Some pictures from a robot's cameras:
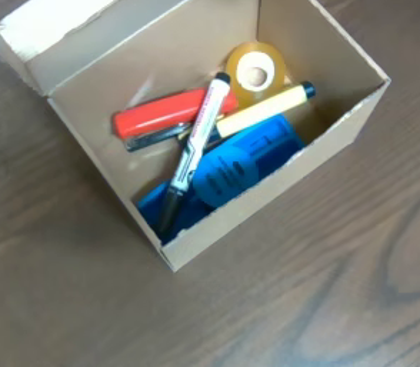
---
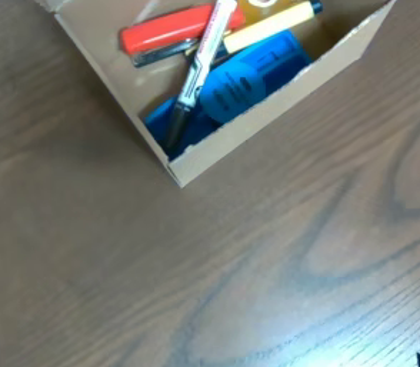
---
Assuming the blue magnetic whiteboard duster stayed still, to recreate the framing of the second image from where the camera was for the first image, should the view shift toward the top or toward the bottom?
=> Toward the bottom
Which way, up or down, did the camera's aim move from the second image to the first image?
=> Up
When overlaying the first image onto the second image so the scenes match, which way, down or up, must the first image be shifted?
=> Up
